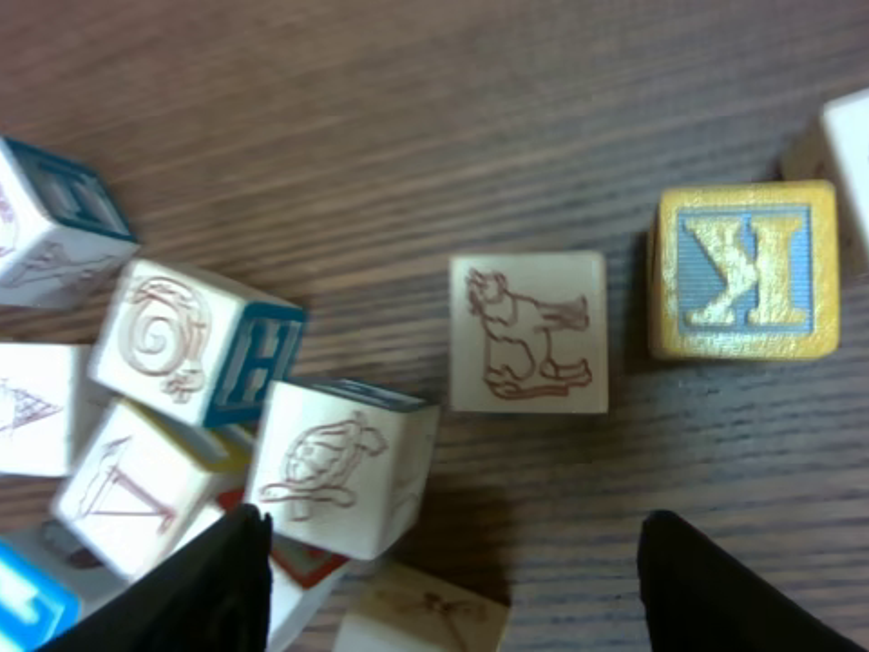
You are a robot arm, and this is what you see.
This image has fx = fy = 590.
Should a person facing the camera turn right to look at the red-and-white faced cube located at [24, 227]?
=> yes
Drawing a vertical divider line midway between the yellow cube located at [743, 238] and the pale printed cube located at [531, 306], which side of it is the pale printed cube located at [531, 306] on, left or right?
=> left
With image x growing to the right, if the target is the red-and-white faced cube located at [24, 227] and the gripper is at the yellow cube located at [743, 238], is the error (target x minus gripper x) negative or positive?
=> negative
